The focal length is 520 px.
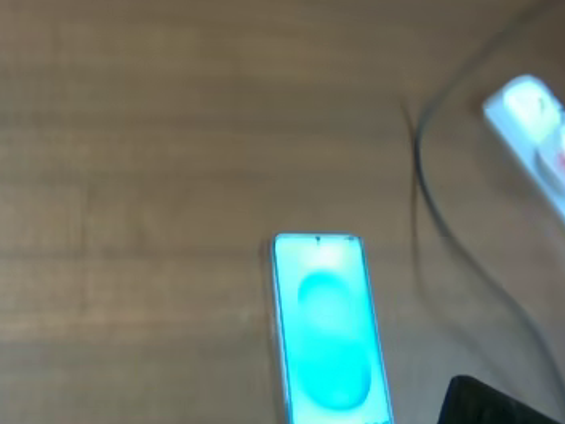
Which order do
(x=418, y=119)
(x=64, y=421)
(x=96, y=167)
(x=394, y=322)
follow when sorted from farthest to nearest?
(x=418, y=119), (x=394, y=322), (x=96, y=167), (x=64, y=421)

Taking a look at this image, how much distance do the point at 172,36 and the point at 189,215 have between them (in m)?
0.158

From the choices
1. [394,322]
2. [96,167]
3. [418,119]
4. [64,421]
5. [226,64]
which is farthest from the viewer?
[418,119]

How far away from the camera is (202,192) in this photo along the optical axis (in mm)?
373

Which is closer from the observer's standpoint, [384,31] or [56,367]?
[56,367]

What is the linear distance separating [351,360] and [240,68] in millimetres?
244

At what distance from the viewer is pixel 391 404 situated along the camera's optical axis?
365mm

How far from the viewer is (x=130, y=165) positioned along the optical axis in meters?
0.359

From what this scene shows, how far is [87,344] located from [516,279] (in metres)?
0.339

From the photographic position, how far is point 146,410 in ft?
0.988

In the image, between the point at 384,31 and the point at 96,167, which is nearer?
the point at 96,167

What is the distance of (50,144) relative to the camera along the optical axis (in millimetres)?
342

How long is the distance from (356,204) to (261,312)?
0.400 ft

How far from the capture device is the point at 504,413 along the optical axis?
0.083 m

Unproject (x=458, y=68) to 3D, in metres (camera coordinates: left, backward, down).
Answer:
(-0.165, -0.529, -0.137)

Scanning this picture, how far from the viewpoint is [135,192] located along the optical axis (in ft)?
1.157

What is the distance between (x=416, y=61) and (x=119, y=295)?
1.161 feet

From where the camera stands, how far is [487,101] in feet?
1.718

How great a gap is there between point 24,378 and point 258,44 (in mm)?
320

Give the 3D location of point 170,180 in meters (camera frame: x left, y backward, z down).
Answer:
(0.081, -0.367, -0.023)

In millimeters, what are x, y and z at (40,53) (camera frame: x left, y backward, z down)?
(180, -366, -119)

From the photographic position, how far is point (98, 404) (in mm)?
292

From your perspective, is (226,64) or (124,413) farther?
(226,64)
